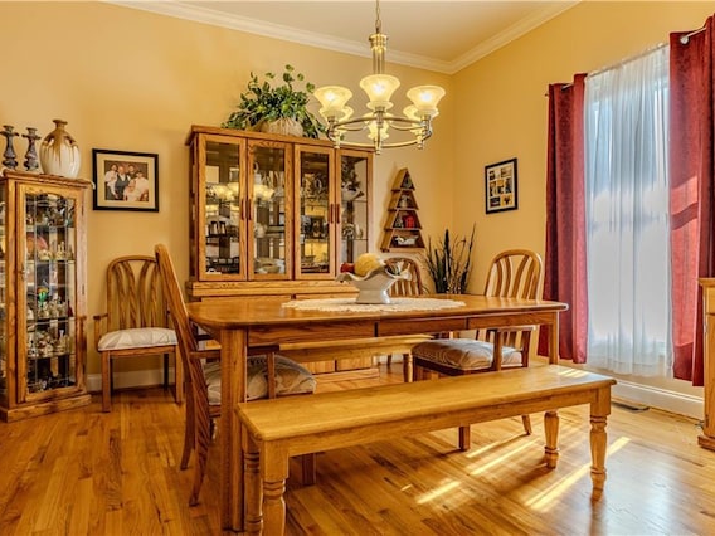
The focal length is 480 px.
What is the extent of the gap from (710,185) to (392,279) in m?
1.89

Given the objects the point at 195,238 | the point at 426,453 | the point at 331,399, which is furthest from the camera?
the point at 195,238

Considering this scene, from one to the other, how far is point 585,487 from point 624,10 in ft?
9.81

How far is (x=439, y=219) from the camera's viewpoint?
4.83 metres

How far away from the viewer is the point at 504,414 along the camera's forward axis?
1.78 m

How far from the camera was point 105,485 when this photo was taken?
1.98 metres

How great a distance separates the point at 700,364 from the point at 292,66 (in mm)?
3677

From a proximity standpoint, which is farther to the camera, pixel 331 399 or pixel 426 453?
pixel 426 453

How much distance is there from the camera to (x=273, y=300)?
2.69 m

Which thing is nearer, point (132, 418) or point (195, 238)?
point (132, 418)

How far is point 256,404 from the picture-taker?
1.64 meters

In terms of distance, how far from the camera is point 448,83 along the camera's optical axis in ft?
15.9

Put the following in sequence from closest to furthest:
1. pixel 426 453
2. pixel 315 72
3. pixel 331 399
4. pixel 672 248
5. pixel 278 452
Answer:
pixel 278 452 → pixel 331 399 → pixel 426 453 → pixel 672 248 → pixel 315 72

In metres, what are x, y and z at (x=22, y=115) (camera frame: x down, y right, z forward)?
(-1.05, -2.29, 3.30)

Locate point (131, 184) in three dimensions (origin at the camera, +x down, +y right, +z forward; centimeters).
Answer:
(-62, -168, 358)

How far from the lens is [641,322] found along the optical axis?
3022mm

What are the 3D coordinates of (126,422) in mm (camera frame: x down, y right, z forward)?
(899, -1346, 2812)

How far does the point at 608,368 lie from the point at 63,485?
3.19 m

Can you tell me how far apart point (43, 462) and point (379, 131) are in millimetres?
2195

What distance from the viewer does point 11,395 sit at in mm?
2835

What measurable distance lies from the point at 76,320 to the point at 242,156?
159 cm

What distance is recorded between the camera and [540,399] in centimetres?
184

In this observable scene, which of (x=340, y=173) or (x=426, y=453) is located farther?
(x=340, y=173)
